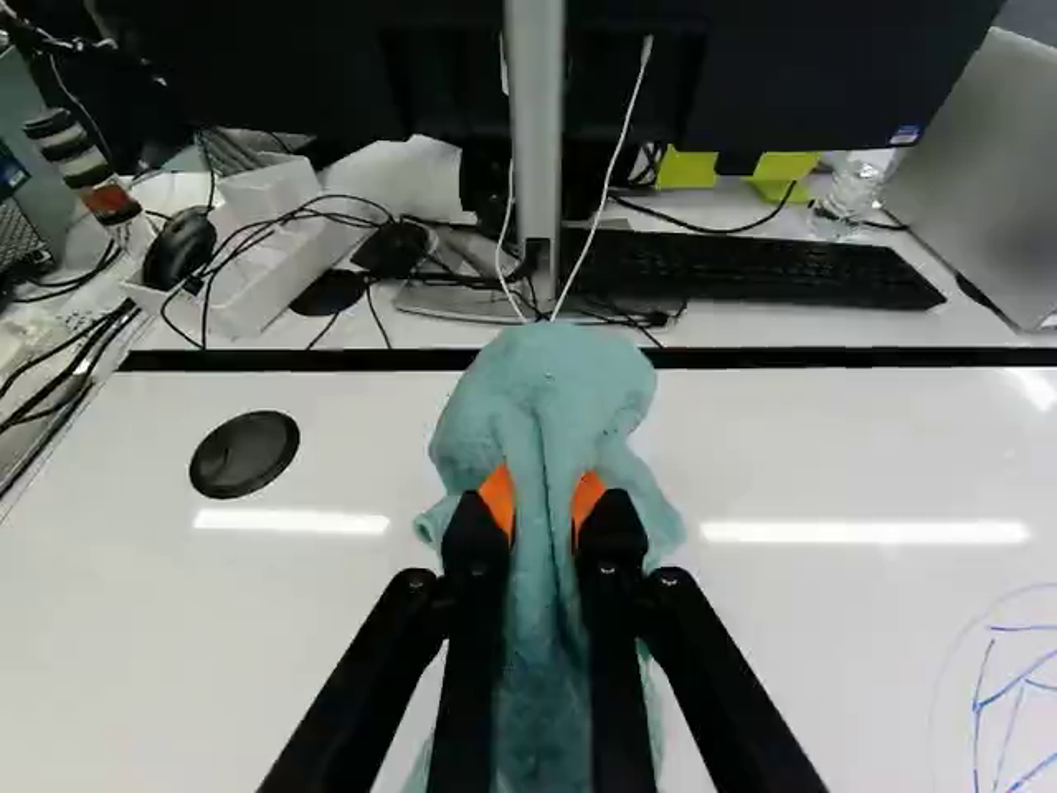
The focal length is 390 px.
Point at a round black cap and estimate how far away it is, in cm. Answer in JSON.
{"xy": [243, 456], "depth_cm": 34.4}
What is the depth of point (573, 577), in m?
0.118
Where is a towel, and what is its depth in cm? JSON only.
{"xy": [552, 403], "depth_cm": 14.4}
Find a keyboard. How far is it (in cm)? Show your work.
Position in the image: (752, 268)
Endpoints: (583, 263), (921, 276)
Apparent size = √((921 − 583)² + (276 − 263)²) = 338 px
Actual size ≈ 40.4 cm
Depth = focal length × actual size / apparent size = 390 × 40.4 / 338 = 46.6 cm
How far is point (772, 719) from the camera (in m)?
0.086
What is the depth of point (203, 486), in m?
0.329
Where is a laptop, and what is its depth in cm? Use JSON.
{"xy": [988, 182], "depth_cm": 44.1}
